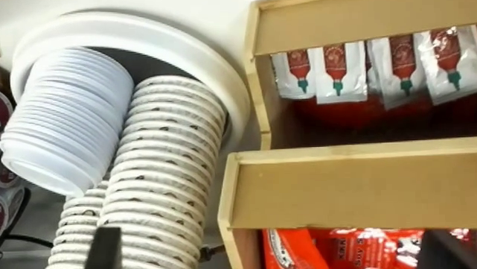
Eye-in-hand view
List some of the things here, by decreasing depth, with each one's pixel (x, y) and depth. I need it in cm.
1. white sugar packet: [338, 74], 39.2 cm
2. white sugar packet: [396, 62], 35.8 cm

